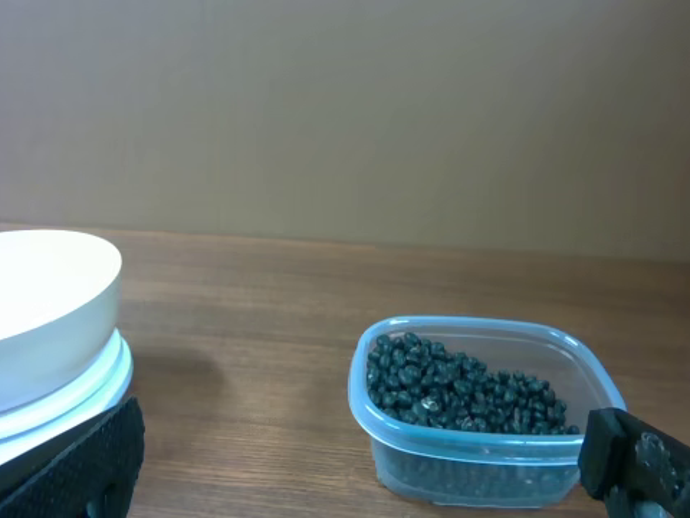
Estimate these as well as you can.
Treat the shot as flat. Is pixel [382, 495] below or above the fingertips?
Below
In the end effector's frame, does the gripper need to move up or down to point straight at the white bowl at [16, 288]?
Down
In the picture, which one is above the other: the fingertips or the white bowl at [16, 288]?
The white bowl at [16, 288]
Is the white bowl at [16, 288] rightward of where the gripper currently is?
No
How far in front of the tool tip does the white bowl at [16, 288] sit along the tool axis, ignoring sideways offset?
250 millimeters
